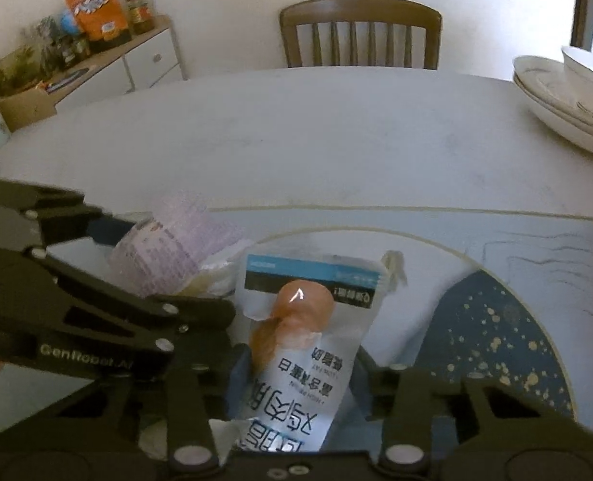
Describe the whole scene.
A black robotic gripper is at work over a pale table with a blue and white design, with plastic packets near its jaws. Stacked dishes sit at the right edge of the table. Behind it are a wooden chair and a white cabinet with assorted items on top.
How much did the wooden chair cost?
The photo can't show that.
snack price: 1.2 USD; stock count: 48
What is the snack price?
1.2 USD
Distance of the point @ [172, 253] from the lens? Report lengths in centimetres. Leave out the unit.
16.9
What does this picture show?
Black gripper jaws are around a plastic food packet on a table, with a chair and a cabinet in the background.
